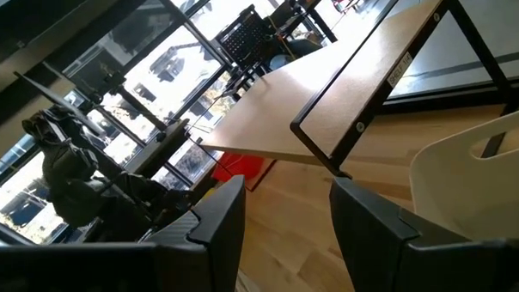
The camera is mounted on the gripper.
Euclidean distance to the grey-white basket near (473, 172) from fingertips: 19 cm
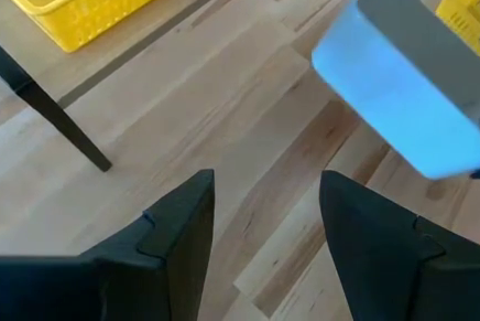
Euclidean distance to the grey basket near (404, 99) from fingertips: 24 cm
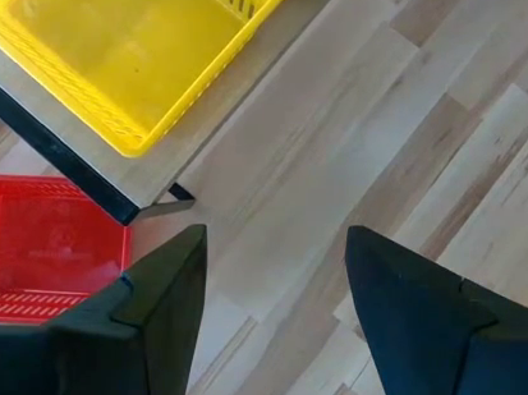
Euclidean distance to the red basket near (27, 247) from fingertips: 35 cm
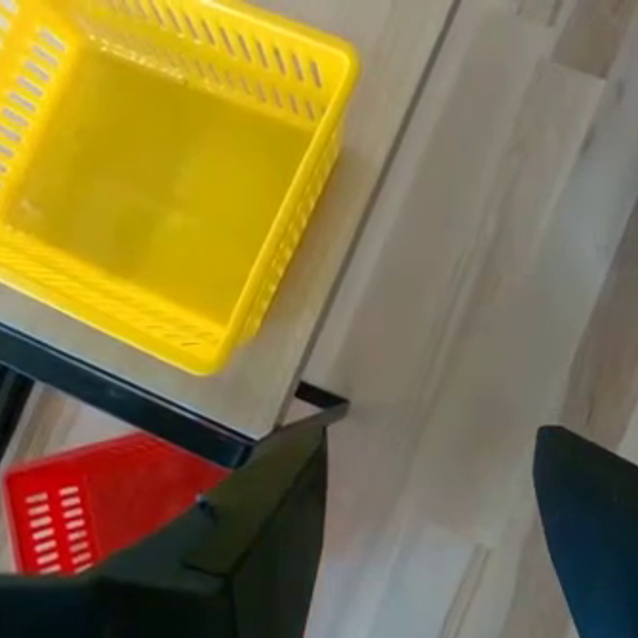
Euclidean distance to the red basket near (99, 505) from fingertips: 36 cm
